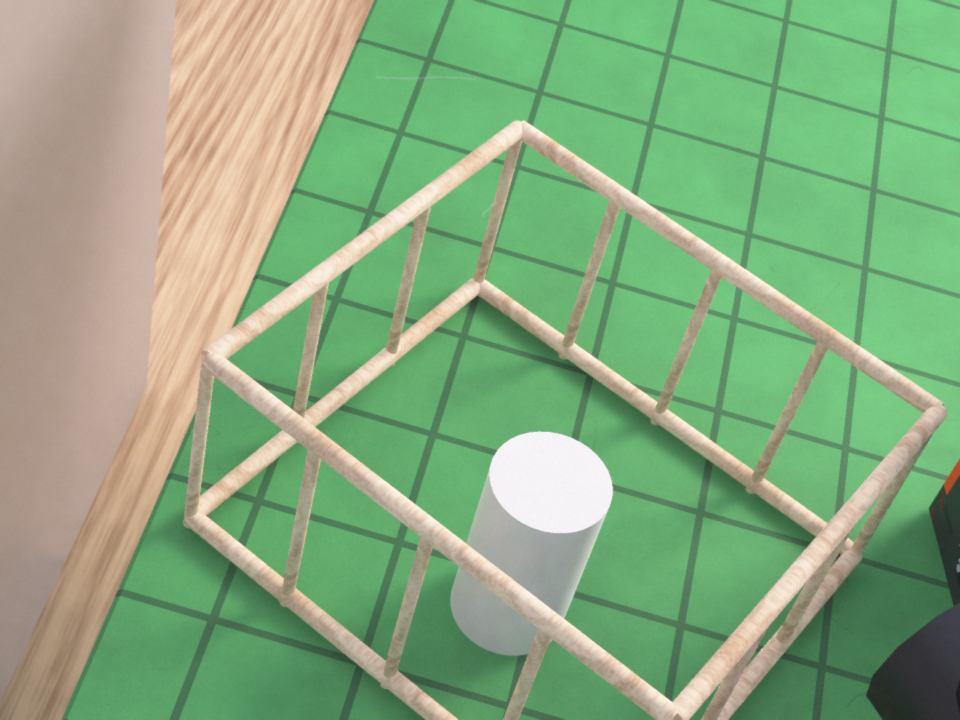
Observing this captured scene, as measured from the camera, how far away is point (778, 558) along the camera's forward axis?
70.2cm

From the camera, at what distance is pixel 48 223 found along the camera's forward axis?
3.913 ft

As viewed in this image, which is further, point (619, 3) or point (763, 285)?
point (619, 3)

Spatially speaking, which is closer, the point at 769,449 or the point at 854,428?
the point at 769,449

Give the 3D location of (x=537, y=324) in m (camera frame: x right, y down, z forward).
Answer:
(0.023, -0.014, 0.748)

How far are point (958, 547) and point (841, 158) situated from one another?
0.761 ft

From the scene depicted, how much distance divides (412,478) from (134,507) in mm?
965

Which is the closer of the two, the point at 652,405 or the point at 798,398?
the point at 798,398

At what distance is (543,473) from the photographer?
0.61 m

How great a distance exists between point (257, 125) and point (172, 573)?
1358mm

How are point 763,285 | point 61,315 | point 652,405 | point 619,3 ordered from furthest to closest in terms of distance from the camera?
1. point 61,315
2. point 619,3
3. point 652,405
4. point 763,285

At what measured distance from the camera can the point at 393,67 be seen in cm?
84.6

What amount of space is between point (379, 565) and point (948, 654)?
0.796ft

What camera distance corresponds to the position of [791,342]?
0.78 m

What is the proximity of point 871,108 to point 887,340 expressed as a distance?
6.03 inches

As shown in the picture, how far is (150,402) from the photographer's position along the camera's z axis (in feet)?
5.56

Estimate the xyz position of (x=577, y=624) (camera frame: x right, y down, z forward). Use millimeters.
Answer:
(35, 95, 665)

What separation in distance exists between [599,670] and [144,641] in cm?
17.2

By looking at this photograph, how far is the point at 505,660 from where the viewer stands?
25.59 inches

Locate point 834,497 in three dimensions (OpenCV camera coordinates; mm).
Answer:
(140, 54, 727)

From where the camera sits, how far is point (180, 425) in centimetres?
168.3

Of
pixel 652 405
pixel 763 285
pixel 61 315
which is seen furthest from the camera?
pixel 61 315

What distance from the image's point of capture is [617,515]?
0.70m
